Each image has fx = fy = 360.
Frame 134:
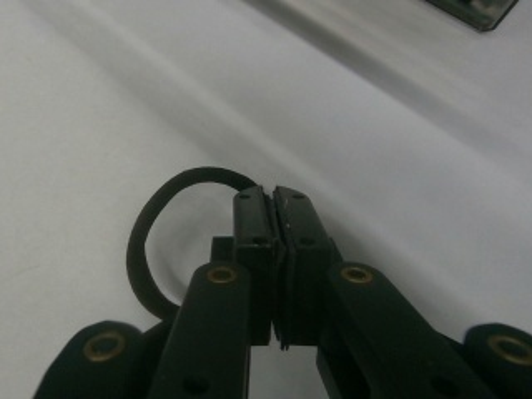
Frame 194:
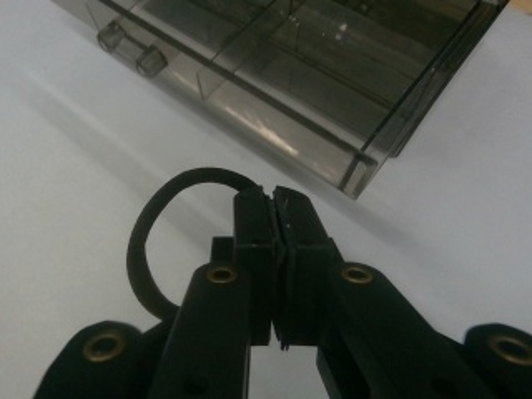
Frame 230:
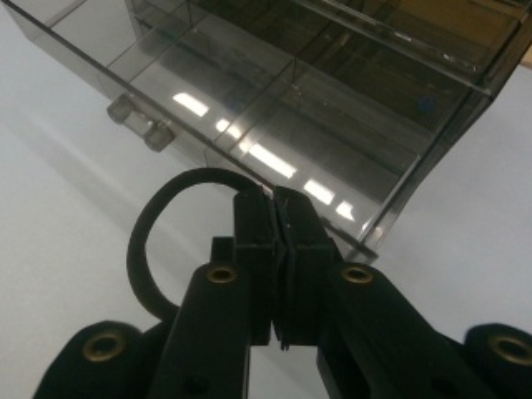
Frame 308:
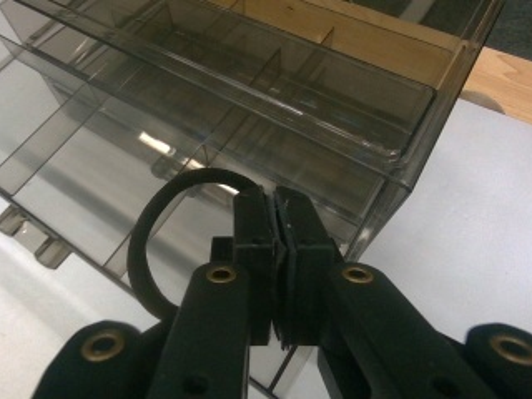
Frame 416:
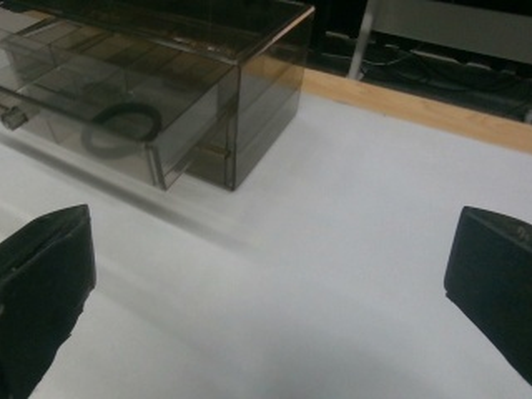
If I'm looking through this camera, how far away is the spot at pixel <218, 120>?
approx. 22.4 cm
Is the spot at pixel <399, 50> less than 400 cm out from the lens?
yes
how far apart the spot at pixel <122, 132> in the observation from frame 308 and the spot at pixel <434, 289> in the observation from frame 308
approx. 23.4 cm
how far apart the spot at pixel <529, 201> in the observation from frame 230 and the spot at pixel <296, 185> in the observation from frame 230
approx. 14.9 cm
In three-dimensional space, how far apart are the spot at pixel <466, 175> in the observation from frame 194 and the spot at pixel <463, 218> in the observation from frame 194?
approx. 2.9 cm
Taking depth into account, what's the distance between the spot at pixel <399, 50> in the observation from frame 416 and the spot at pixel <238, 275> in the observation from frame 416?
approx. 207.9 cm
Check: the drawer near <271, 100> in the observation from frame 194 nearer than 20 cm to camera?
yes
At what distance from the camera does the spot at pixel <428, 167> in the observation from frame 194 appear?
approx. 23.1 cm
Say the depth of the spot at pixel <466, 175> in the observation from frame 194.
approx. 23.0 cm
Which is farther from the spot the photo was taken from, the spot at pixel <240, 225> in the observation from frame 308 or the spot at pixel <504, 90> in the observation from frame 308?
the spot at pixel <504, 90> in the observation from frame 308
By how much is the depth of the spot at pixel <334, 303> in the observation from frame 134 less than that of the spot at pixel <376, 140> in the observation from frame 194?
5.5 cm
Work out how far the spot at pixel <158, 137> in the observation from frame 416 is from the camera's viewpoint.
approx. 16.9 cm
